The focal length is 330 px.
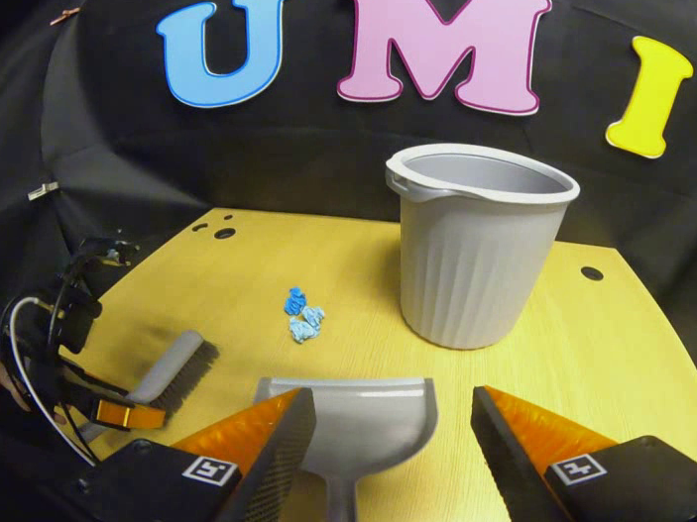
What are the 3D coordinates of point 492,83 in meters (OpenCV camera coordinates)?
(0.220, -0.326, 0.395)

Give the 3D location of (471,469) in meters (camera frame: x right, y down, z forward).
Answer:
(0.118, 0.248, 0.243)

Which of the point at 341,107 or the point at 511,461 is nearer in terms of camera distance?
the point at 511,461

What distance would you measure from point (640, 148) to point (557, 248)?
1.062 feet

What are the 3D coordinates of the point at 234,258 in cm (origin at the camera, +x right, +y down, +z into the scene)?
(-23.6, -0.6, 62.4)

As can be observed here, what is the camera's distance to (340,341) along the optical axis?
43.1 cm

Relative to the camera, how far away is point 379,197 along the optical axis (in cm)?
62.8

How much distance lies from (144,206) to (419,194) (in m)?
0.78

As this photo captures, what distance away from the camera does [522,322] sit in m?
0.42

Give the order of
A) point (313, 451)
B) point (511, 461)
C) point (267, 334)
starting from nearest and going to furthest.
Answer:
point (511, 461) → point (313, 451) → point (267, 334)

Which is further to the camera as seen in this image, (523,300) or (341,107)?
(341,107)

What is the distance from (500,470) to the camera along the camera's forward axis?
8.4 centimetres

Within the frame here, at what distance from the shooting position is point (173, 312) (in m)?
0.49

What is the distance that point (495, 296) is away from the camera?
1.046 ft

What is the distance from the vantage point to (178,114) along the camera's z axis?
0.56 metres

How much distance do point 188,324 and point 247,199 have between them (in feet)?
1.21

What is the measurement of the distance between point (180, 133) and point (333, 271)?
1.650ft

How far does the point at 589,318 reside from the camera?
0.41 meters

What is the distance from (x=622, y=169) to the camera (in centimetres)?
41.1

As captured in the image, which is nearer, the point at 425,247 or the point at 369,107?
the point at 425,247

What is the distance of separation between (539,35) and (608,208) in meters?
0.42

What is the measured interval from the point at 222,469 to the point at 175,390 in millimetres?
368

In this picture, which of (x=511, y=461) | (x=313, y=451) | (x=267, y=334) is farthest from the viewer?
(x=267, y=334)
